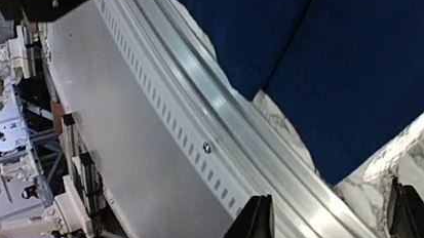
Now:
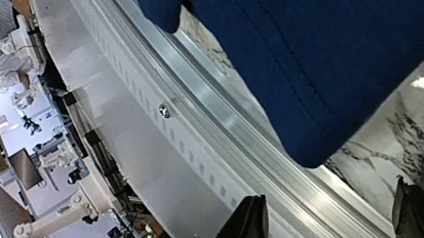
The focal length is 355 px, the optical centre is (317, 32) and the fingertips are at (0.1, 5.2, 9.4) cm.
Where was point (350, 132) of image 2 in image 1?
[361, 162]
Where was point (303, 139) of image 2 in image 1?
[333, 162]
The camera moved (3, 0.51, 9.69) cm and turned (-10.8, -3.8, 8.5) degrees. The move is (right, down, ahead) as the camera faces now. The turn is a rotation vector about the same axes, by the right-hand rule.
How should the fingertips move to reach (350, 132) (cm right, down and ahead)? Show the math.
Same point in image 1: (361, 162)
Lens distortion: too large to triangulate
Depth by eye: about 9.1 cm
Right of the camera = (x - centre x) * depth / focal length = (350 - 317) * 9.1 / 355 = 0.8 cm
Down from the camera = (y - centre y) * depth / focal length = (132 - 32) * 9.1 / 355 = 2.6 cm
From the fingertips = (right, down, depth) - fingertips = (0.8, 2.6, 9.1) - (0.1, 5.2, 9.4) = (0.7, -2.6, -0.3) cm
Would closing now pinch that exact spot? no
